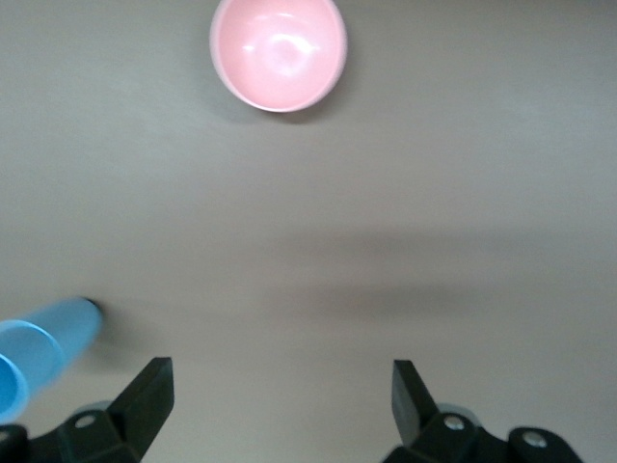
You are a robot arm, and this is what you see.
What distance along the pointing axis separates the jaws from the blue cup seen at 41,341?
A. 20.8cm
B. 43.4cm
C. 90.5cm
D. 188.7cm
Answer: A
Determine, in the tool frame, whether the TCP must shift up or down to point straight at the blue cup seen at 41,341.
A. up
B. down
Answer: B
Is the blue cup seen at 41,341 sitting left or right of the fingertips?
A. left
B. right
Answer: A
